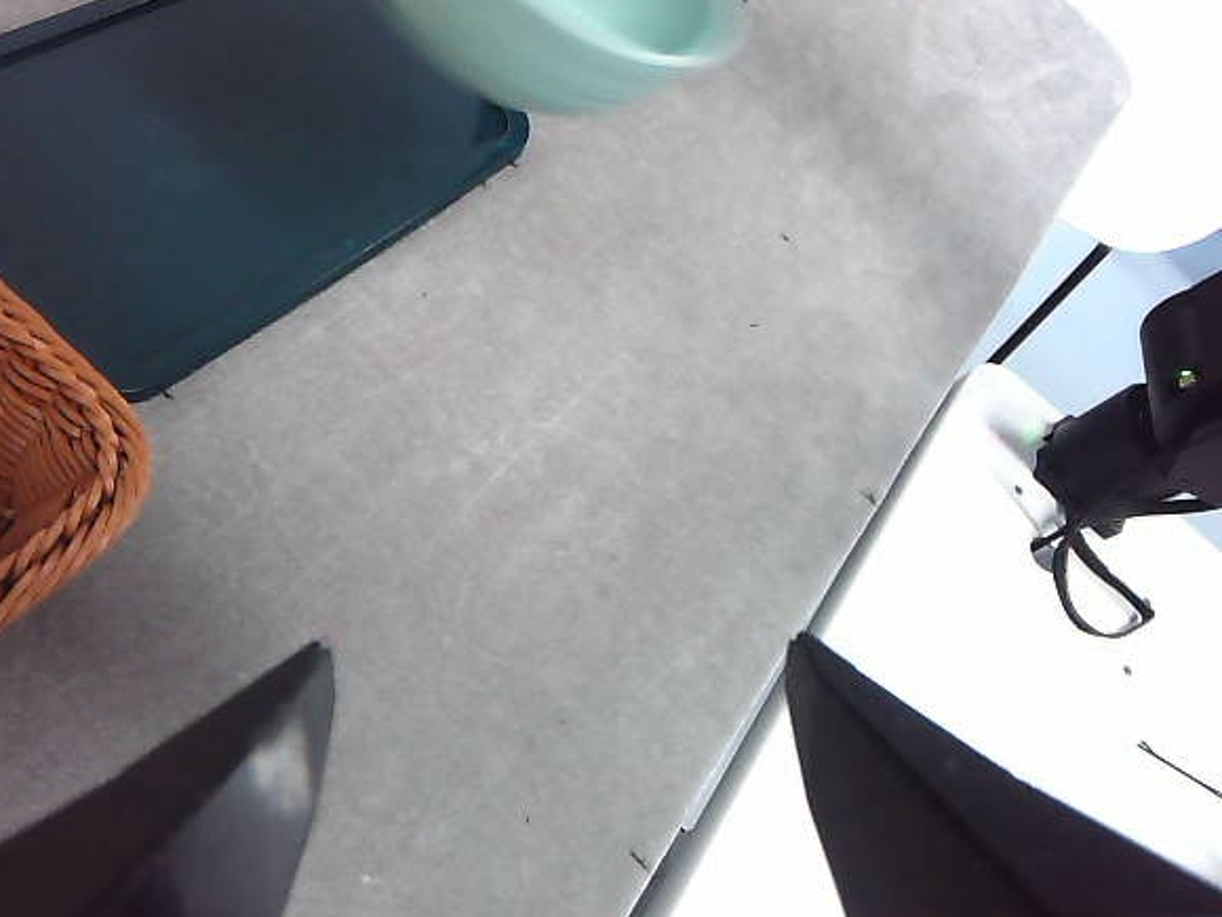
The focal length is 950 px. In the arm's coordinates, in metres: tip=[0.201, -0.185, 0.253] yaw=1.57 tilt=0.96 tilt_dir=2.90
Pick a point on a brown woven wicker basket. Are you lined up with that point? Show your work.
Brown woven wicker basket: at (11, 456)
Where the gripper would land if lowered vertically: (331, 896)
Error right in the picture ≈ -0.121 m
Error up in the picture ≈ 0.118 m
Picture right, in the arm's axes = (cos(yaw), sin(yaw)) = (cos(1.57), sin(1.57)) = (0.001, 1.000)
Picture up, in the arm's axes = (-sin(yaw), cos(yaw)) = (-1.000, 0.001)
Move = error right × picture right + error up × picture up = -0.121 × (0.001, 1.000) + 0.118 × (-1.000, 0.001) = (-0.118, -0.121) m
Goal = tip + move = (0.201, -0.185) + (-0.118, -0.121) = (0.083, -0.306) m
Length of the move = √((-0.118)² + (-0.121)²) = 0.169 m
Lined up (within 0.02 m)? 0.169 ≥ 0.02, so no
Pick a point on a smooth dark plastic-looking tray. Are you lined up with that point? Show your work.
Smooth dark plastic-looking tray: at (184, 150)
Where the gripper would land if lowered vertically: (331, 896)
Error right in the picture ≈ -0.101 m
Error up in the picture ≈ 0.281 m
Picture right, in the arm's axes = (cos(yaw), sin(yaw)) = (cos(1.57), sin(1.57)) = (0.001, 1.000)
Picture up, in the arm's axes = (-sin(yaw), cos(yaw)) = (-1.000, 0.001)
Move = error right × picture right + error up × picture up = -0.101 × (0.001, 1.000) + 0.281 × (-1.000, 0.001) = (-0.281, -0.101) m
Goal = tip + move = (0.201, -0.185) + (-0.281, -0.101) = (-0.080, -0.286) m
Length of the move = √((-0.281)² + (-0.101)²) = 0.299 m
Lined up (within 0.02 m)? 0.299 ≥ 0.02, so no
